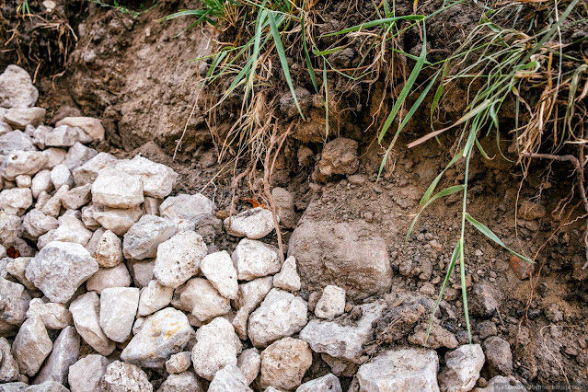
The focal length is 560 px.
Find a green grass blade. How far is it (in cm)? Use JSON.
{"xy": [282, 59], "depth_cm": 65.8}
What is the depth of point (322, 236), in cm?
77.3
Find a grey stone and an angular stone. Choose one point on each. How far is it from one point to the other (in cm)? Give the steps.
Grey stone: at (158, 339), depth ≈ 71.7 cm
Angular stone: at (341, 257), depth ≈ 75.1 cm
Offset across the image ≈ 26.0 cm
Depth offset = 75.1 - 71.7 = 3.4 cm
Distance = √(offset across the image² + depth offset²) = √(26.0² + 3.4²) = 26.2 cm
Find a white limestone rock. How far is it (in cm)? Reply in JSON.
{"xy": [61, 270], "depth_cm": 77.1}
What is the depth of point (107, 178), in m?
0.854
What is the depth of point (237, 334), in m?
0.742
